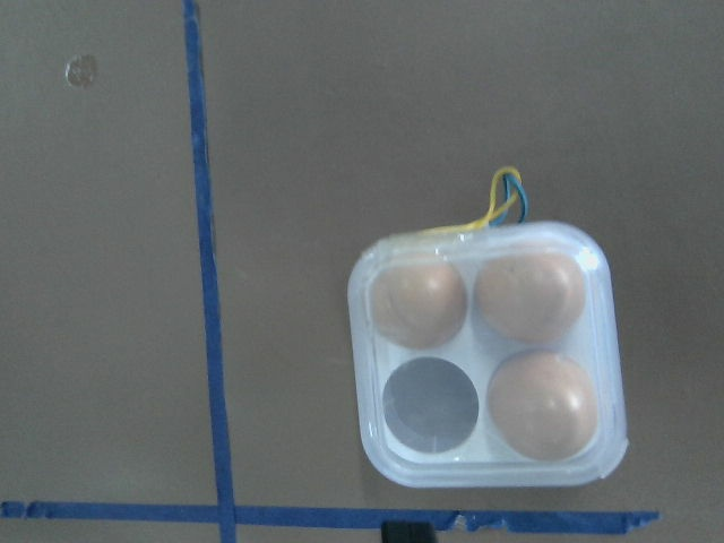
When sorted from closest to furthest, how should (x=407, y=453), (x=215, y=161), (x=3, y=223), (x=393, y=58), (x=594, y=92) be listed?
(x=407, y=453), (x=594, y=92), (x=393, y=58), (x=215, y=161), (x=3, y=223)

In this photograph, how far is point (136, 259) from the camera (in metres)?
0.313

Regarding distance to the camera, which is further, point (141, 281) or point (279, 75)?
point (141, 281)

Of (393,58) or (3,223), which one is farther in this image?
(3,223)

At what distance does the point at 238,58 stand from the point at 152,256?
12.5cm

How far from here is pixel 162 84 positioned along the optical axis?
1.015ft

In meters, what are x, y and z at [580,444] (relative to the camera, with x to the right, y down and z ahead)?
(0.082, 0.066, 0.198)

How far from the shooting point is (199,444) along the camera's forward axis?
0.986 feet

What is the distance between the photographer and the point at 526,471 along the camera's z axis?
0.209m

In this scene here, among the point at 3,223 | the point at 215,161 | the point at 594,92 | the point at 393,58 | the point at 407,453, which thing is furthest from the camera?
the point at 3,223

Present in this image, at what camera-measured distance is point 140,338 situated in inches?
12.26

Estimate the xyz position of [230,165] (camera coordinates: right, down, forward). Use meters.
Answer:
(-0.076, -0.059, 0.298)

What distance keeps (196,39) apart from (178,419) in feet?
0.727

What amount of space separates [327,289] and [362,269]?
0.058 m

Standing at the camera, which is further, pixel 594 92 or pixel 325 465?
pixel 325 465

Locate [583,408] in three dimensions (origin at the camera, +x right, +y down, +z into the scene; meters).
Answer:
(0.084, 0.053, 0.200)

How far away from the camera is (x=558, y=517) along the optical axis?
0.825 ft

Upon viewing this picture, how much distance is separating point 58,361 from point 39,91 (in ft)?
0.564

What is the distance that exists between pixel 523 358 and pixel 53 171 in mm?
300

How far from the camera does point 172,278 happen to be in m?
0.306

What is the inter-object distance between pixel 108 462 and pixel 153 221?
0.487 feet

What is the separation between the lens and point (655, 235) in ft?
0.797

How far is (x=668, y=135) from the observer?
0.794 ft
